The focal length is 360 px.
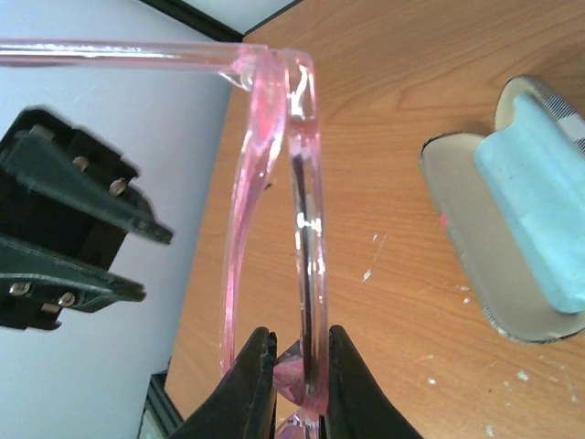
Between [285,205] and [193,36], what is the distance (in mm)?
460

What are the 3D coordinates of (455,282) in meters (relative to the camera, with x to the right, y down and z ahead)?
(0.130, 0.051, 0.283)

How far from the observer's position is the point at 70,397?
2.166ft

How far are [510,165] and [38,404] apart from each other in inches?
31.80

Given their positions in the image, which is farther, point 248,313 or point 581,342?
point 248,313

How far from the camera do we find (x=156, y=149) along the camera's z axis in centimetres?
70.1

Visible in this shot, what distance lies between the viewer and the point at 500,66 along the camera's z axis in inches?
11.32

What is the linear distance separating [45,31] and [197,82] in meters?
0.262

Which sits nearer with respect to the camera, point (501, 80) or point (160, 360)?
point (501, 80)

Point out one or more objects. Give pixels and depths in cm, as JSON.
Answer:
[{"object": "pale blue cloth", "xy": [544, 196], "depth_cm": 23.3}, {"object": "open case", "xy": [471, 257], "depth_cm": 23.3}]

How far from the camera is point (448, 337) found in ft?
0.917

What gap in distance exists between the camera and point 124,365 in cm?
70.9

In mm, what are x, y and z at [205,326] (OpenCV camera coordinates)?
(-146, 184, 601)

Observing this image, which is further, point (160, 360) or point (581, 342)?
point (160, 360)

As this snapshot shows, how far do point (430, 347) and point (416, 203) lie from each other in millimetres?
124

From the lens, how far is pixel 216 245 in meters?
0.626

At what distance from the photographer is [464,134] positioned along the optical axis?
0.278 m

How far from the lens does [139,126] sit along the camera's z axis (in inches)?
26.71
